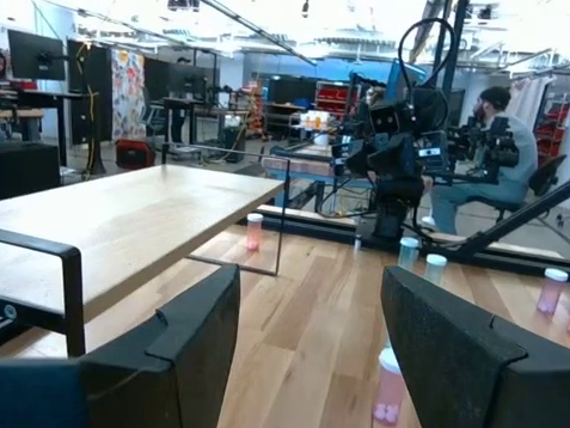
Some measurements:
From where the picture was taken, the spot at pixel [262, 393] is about 34.9 cm away.
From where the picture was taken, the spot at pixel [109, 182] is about 44.8 cm away.
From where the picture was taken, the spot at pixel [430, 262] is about 55.0 cm away.
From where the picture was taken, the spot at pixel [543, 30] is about 388.3 cm away.
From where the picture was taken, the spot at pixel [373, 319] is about 49.2 cm away.
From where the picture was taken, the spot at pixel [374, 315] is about 50.2 cm away.
